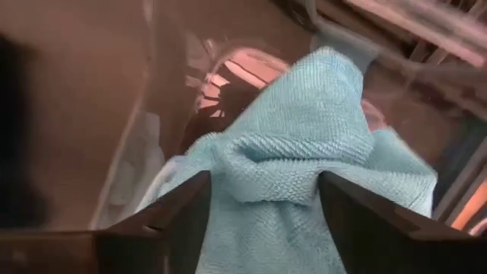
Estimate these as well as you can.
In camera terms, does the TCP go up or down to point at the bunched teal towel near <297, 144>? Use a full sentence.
Judging by the wrist camera, the tool tip reaches alignment with the bunched teal towel near <297, 144> by moving up.
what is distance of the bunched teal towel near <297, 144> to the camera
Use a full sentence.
The estimated depth of the bunched teal towel near <297, 144> from the camera is 0.11 metres.
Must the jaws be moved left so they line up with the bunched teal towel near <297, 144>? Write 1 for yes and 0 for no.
0
